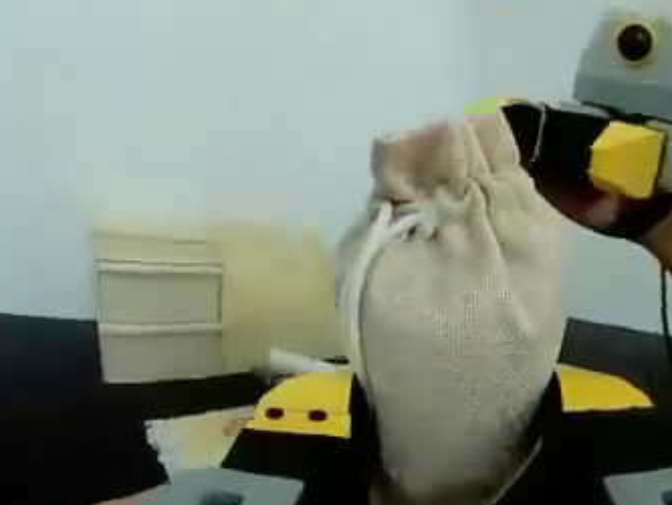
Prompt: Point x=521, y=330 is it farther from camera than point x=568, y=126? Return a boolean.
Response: False

